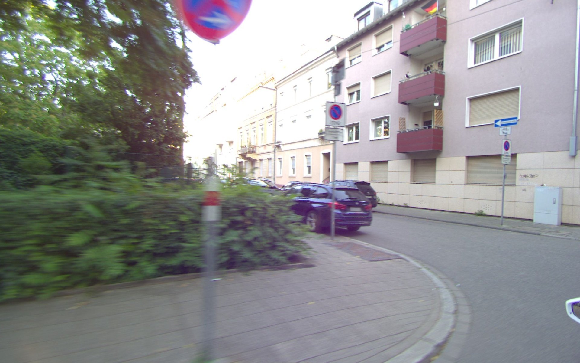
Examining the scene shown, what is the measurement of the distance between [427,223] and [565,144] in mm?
5983

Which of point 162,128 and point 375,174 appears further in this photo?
point 375,174

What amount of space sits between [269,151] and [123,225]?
30.8 m

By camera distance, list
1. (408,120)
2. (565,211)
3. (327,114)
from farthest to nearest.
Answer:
(408,120), (565,211), (327,114)

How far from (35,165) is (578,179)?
23.4 m

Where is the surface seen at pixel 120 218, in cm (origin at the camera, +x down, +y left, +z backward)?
(42, 216, -375)

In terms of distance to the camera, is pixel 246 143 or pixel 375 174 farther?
pixel 246 143

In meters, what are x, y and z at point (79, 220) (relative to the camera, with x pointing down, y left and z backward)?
(0.42, 2.49, -3.49)

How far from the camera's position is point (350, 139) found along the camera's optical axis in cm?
2226

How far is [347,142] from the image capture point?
22166 mm

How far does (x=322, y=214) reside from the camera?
27.2 ft

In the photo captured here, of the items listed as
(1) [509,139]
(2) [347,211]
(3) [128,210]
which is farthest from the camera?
(1) [509,139]

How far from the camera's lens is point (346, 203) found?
8330 millimetres

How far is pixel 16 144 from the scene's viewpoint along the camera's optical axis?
14.6 m

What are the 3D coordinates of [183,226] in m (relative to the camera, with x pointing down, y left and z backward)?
(0.57, 1.52, -4.15)

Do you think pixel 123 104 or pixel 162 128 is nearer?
pixel 123 104

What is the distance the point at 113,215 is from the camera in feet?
12.1

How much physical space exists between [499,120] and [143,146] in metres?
15.3

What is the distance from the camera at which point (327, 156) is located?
25.8 meters

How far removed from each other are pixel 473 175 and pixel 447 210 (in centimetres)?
205

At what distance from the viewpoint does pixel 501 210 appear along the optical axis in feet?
43.4

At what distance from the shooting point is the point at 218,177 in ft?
6.98

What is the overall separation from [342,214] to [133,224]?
5.62 meters
